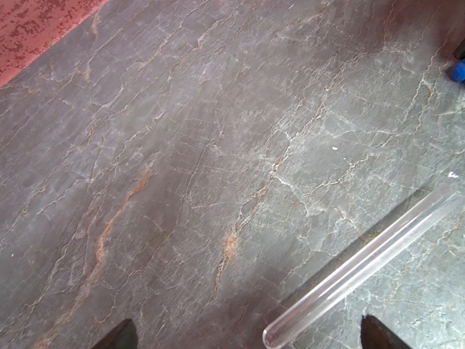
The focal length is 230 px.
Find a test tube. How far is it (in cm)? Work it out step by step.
Pixel: (445, 198)
Edge pixels: (265, 345), (455, 189)
Span in pixels = sqrt((455 - 265)^2 + (345 - 189)^2) = 246 px
Real span: about 15.9 cm
Depth = focal length * real span / span in pixels = 230 * 15.9 / 246 = 14.9 cm
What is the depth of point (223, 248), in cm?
17.2
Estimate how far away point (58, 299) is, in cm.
18.4
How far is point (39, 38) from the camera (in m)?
0.300
